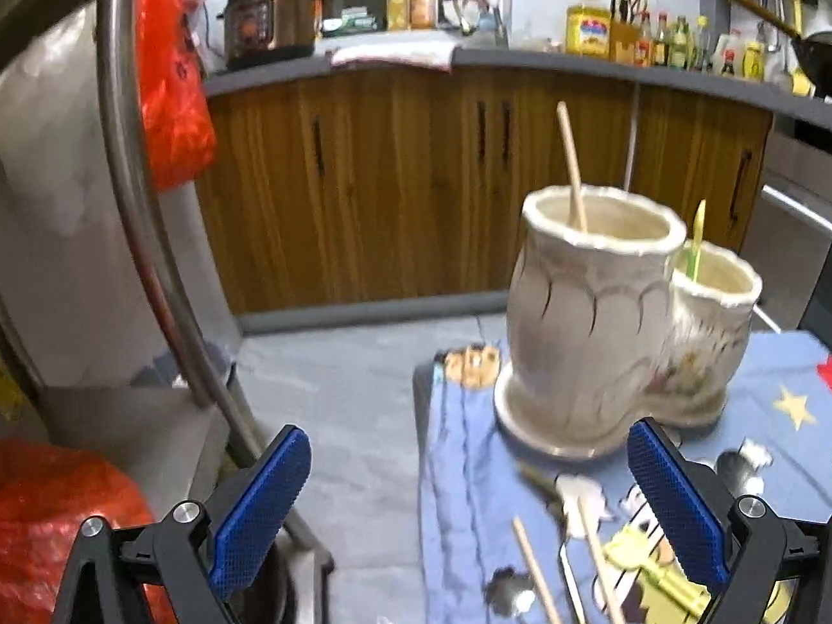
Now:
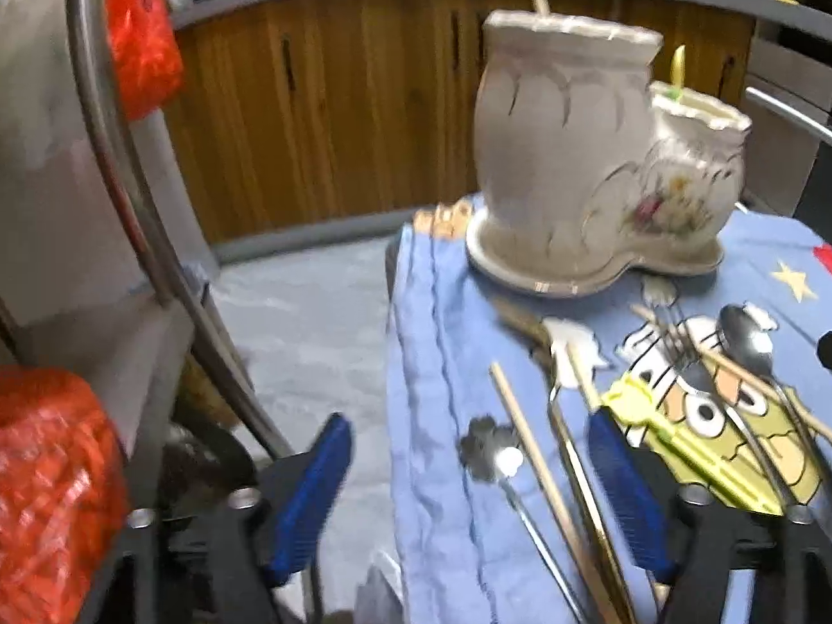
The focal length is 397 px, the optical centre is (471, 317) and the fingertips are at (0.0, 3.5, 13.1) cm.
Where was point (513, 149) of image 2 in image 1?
[542, 342]
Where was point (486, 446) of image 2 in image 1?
[506, 590]
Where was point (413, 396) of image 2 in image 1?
[446, 544]
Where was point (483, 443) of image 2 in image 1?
[503, 587]
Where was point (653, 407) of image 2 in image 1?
[647, 554]
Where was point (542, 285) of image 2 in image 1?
[560, 450]
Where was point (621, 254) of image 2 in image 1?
[632, 412]
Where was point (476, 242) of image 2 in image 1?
[503, 402]
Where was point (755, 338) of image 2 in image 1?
[748, 480]
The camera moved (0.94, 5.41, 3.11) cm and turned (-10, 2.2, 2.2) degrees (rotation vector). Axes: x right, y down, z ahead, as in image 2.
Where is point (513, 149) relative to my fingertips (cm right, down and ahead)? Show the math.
Same point in image 1: (542, 342)
Lens distortion: too large to triangulate
Estimated depth ≈ 16.7 cm
Right of the camera ≈ 1.9 cm
Down from the camera ≈ -7.6 cm
From the fingertips = (right, down, depth) - fingertips = (1.9, -7.6, 16.7) - (0.0, 3.5, 13.1) = (1.9, -11.1, 3.6) cm
Is that point where the fingertips would close? no
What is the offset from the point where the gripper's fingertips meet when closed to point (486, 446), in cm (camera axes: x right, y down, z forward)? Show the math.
Same point in image 1: (506, 590)
Lens distortion: too large to triangulate
Estimated depth ≈ 15.8 cm
Right of the camera ≈ 0.7 cm
Down from the camera ≈ 5.4 cm
From the fingertips = (right, down, depth) - fingertips = (0.7, 5.4, 15.8) - (0.0, 3.5, 13.1) = (0.7, 1.9, 2.7) cm
Is that point where the fingertips would close? no
